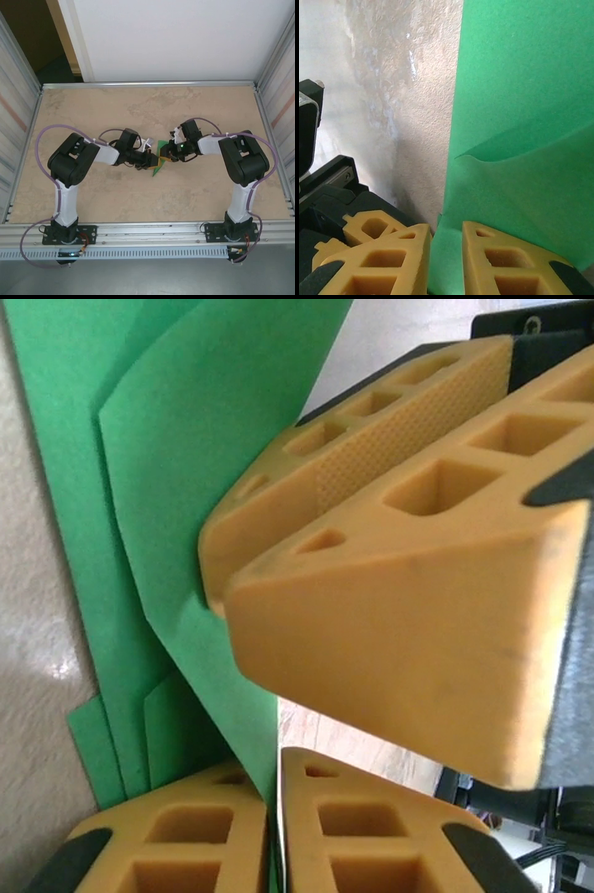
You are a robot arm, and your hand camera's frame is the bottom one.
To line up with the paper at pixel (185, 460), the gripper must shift left.
